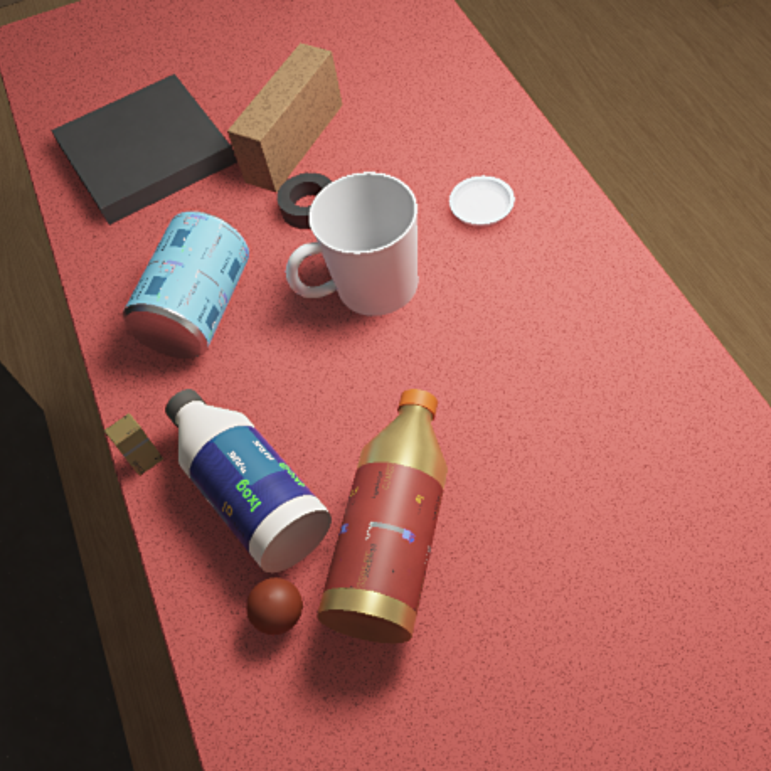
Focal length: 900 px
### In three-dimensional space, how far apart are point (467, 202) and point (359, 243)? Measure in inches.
5 inches

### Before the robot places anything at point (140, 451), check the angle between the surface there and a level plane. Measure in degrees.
90°

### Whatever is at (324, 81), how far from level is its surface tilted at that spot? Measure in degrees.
90°

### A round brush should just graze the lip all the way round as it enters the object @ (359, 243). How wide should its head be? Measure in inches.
3 inches

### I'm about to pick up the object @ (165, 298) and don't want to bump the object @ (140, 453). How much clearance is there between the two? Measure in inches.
3 inches

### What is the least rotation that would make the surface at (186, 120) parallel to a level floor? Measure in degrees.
0°

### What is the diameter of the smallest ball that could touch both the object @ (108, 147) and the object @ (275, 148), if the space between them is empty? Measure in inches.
1 inch

